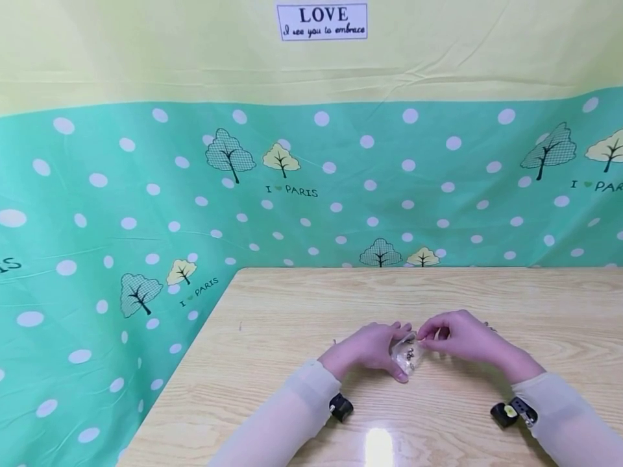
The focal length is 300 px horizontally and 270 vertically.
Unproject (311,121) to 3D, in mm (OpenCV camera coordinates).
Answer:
(0, -221, 544)

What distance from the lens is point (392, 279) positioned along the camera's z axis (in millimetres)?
711

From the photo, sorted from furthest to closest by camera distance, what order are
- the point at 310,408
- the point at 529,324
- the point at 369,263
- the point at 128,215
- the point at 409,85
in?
the point at 369,263
the point at 128,215
the point at 529,324
the point at 409,85
the point at 310,408

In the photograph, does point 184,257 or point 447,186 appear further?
point 184,257

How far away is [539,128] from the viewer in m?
0.481

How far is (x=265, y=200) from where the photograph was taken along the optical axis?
0.685 m

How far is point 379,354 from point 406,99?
472 mm

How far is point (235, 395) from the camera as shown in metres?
0.554

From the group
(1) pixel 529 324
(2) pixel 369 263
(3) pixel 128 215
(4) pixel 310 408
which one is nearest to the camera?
(4) pixel 310 408

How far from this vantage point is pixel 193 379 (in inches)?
23.26

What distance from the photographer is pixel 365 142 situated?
1.844ft

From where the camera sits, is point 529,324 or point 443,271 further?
point 443,271

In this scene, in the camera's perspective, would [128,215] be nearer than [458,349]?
No

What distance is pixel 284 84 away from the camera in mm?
508

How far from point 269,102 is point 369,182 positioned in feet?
0.814

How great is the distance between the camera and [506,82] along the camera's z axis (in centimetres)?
44.0

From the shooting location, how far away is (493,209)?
1.996 ft

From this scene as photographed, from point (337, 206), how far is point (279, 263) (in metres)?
0.265

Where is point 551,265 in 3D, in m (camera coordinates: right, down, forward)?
(0.567, 0.084, 0.656)

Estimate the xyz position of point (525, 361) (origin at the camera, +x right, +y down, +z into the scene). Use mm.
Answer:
(300, 200, 392)

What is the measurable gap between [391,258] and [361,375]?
31.3cm

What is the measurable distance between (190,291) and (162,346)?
5.77 inches

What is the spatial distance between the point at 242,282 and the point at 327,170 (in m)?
0.398
